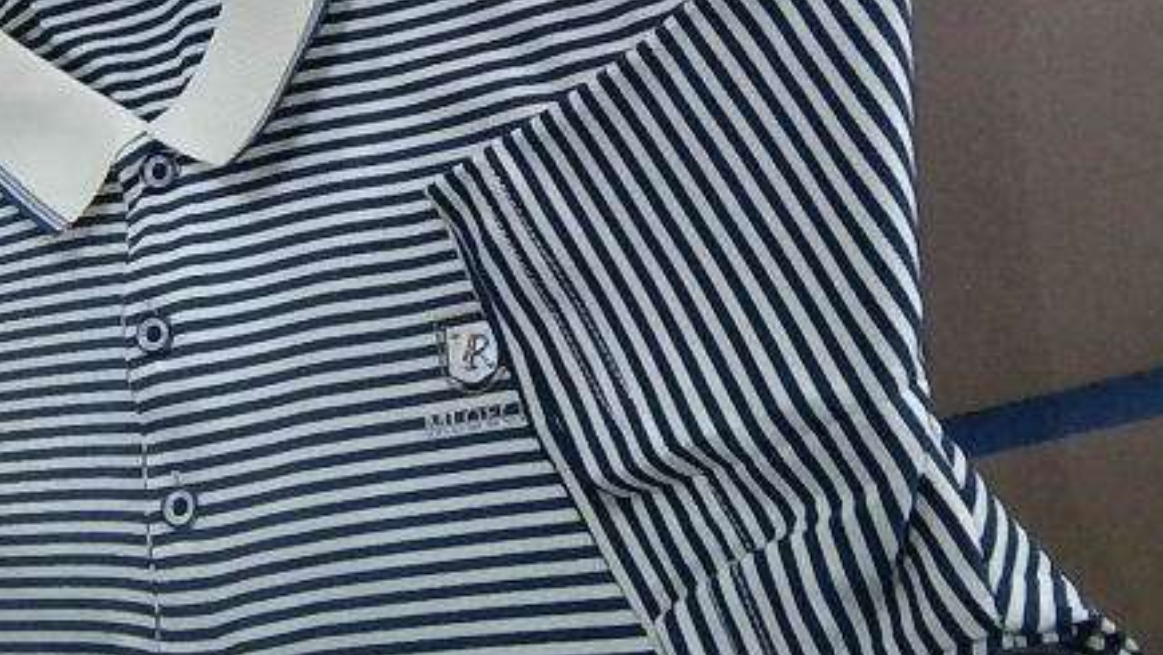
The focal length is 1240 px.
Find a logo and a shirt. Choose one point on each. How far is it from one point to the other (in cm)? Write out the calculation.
Logo: at (471, 364), depth: about 32.3 cm
Shirt: at (327, 359), depth: about 33.9 cm
Gap in the image plane: about 4.1 cm
Depth gap = 33.9 - 32.3 = 1.6 cm
Straight-line distance = sqrt(gap in the image plane^2 + depth gap^2) = sqrt(4.1^2 + 1.6^2) = 4.4 cm
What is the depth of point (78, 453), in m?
0.371
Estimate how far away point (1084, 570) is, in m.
0.260
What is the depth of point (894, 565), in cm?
26.3
